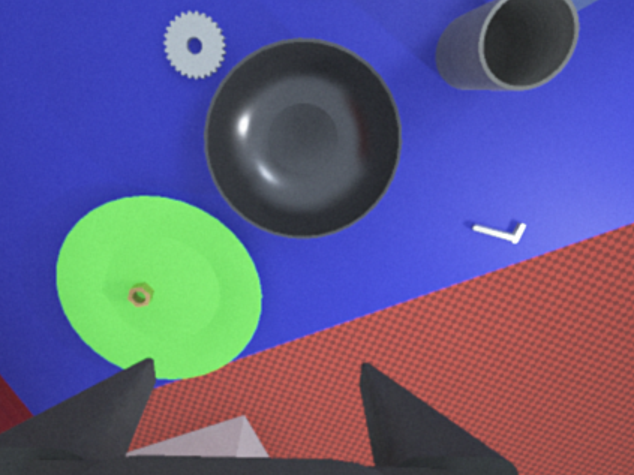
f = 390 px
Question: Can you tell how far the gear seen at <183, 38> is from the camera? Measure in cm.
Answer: 37.4cm

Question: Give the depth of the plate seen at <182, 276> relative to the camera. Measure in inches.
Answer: 18.6in

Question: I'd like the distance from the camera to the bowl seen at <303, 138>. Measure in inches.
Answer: 16.4in

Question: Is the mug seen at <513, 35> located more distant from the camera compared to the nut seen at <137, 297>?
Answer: Nope

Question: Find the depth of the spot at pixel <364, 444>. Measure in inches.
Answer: 65.2in

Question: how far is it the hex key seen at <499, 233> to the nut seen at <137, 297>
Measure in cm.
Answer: 43.6cm

